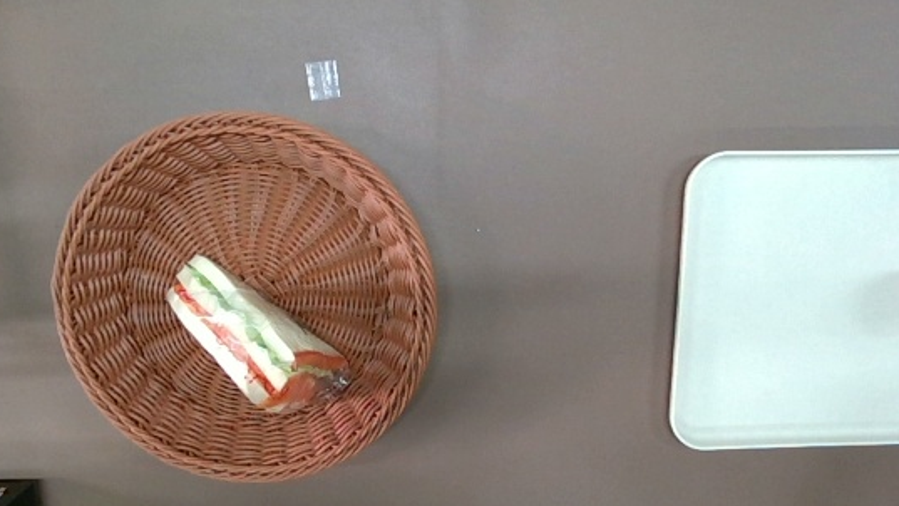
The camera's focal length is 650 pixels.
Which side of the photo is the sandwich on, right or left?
Left.
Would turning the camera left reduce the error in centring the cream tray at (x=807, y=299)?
No.
